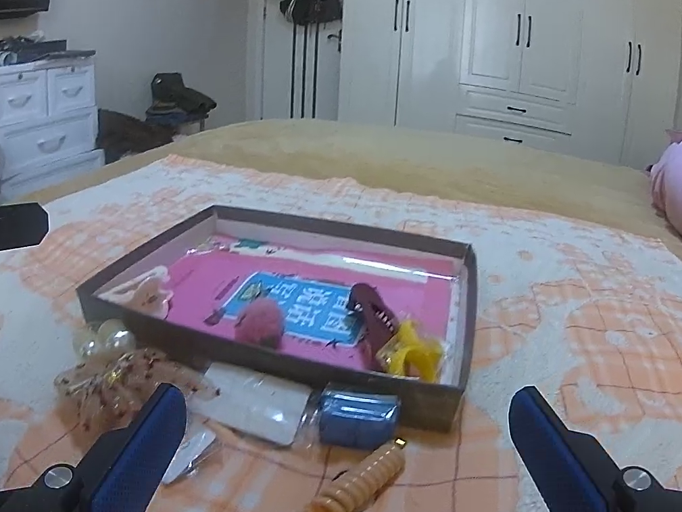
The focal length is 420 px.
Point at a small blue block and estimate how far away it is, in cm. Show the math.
Location: (353, 419)
Endpoints: (319, 416), (396, 424)
Size in pixels = sqrt((396 - 319)^2 + (424 - 416)^2) = 77 px
Actual size: about 4.2 cm
Distance = focal length * actual size / size in pixels = 420 * 4.2 / 77 = 22.9 cm
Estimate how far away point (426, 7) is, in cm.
225.9
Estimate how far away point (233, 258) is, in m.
0.440
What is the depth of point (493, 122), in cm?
248.0
